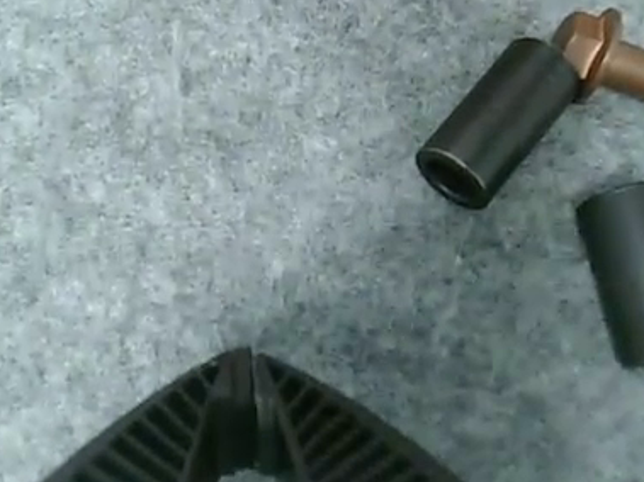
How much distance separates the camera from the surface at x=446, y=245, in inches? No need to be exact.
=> Approx. 6 in.
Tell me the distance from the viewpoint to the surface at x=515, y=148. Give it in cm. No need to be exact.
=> Approx. 15 cm.
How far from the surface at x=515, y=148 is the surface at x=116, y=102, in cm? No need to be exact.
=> Approx. 9 cm.
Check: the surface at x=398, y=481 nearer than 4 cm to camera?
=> No.
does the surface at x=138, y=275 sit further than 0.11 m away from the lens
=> Yes.
